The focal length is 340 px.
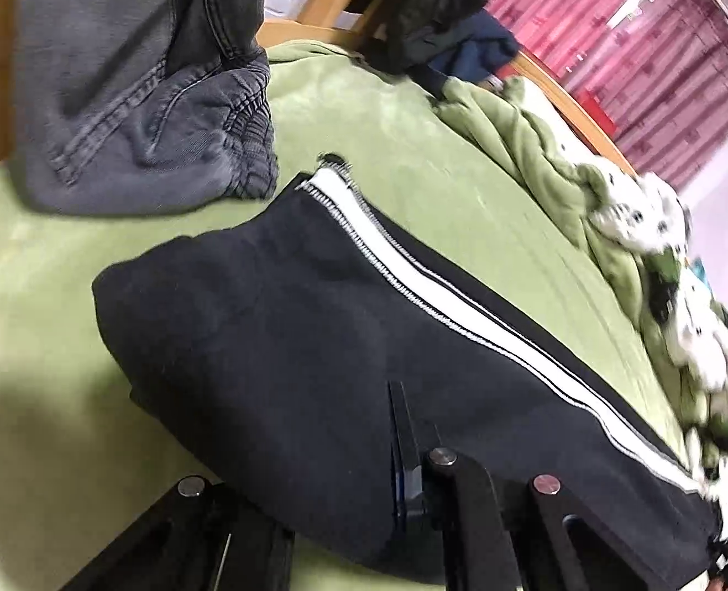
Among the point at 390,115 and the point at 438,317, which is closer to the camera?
the point at 438,317

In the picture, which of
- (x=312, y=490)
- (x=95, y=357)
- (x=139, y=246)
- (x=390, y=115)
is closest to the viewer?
(x=312, y=490)

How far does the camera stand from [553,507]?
0.059 metres

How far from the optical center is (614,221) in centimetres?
59.9

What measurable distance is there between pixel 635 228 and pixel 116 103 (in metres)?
0.882

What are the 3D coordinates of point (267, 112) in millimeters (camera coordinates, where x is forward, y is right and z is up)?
(266, -86, 165)

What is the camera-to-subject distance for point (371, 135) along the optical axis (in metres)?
0.368

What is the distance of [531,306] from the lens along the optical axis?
1.114 ft

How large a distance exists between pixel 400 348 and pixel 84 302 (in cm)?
14.1

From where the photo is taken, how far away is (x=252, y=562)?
4.7 centimetres

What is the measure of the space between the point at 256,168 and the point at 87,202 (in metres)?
0.111

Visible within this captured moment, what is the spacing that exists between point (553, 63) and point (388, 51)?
71.25 inches

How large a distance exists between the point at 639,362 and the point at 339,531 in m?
0.741

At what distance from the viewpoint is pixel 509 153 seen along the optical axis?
63.0 centimetres

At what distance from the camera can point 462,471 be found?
7.6 centimetres

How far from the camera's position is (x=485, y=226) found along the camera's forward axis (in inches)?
15.42

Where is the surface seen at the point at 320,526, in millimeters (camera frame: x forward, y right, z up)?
(72, -11, -59)

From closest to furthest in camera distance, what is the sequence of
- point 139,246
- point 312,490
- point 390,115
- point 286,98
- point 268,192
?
point 312,490
point 139,246
point 268,192
point 286,98
point 390,115

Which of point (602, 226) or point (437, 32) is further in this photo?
point (602, 226)

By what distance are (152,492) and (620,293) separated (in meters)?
0.891

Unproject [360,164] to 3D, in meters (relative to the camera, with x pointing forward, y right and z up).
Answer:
(0.310, -0.004, 0.125)

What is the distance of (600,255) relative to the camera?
64.6cm
